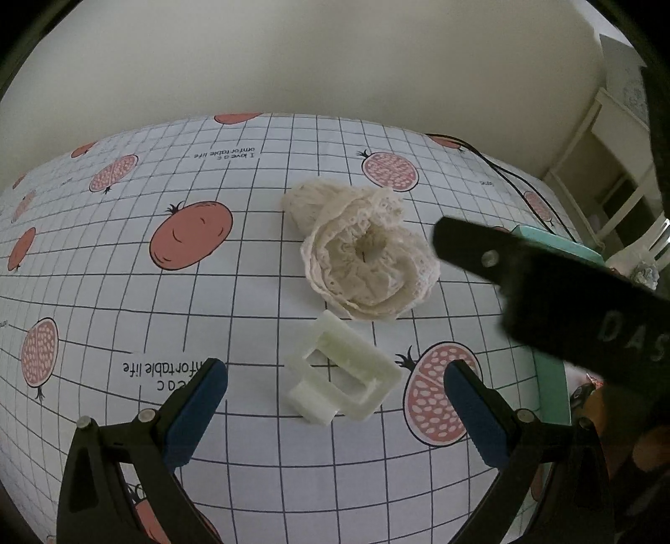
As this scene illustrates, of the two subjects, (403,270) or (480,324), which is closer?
(403,270)

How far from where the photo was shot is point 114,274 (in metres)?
0.144

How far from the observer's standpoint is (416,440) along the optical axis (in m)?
0.128

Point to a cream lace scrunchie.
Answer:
(364, 260)

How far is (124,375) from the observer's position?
0.377 feet

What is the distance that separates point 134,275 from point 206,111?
0.339 meters

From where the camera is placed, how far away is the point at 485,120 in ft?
1.105

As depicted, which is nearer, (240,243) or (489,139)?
(240,243)

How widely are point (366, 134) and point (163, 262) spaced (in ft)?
0.859

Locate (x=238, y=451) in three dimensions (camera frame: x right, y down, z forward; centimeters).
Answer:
(-5.2, 8.8, 11.1)

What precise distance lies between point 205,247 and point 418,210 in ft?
0.595

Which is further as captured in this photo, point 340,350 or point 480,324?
point 480,324

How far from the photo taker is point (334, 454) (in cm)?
11.9

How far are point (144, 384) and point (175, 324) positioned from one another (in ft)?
0.146

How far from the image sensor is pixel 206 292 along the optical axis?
0.498 feet

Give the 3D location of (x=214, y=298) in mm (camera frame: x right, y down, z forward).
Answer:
(-76, 7, 151)

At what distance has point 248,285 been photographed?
159 mm

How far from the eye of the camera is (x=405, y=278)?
141mm
